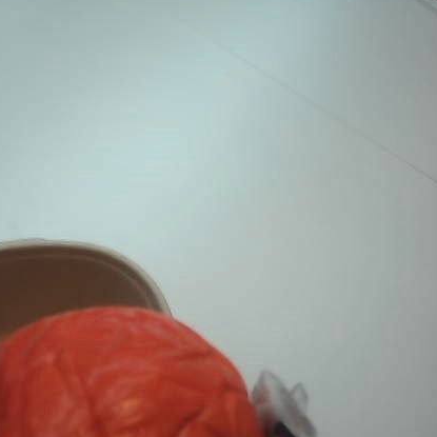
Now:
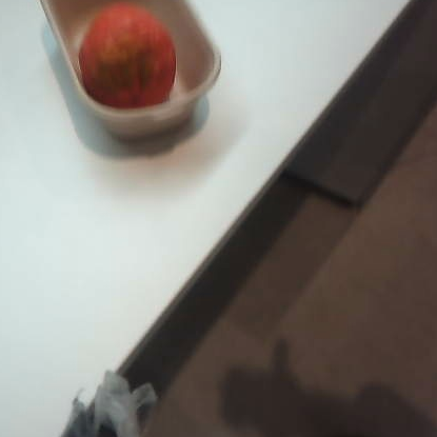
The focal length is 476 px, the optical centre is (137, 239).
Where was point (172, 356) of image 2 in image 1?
out of view
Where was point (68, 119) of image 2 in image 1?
out of view
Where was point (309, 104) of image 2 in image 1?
out of view
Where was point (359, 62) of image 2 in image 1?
out of view
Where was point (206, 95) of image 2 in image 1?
out of view
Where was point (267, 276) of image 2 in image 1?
out of view
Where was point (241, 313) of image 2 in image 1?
out of view
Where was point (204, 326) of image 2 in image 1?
out of view
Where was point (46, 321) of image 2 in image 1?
out of view
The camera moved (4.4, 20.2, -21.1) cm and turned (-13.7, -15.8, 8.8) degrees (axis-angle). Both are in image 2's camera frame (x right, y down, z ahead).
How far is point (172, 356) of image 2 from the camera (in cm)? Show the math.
Same point in image 1: out of view, so can't triangulate
Depth by eye: about 107.5 cm
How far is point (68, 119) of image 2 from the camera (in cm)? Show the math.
Same point in image 1: out of view, so can't triangulate
Depth by eye: about 40.0 cm
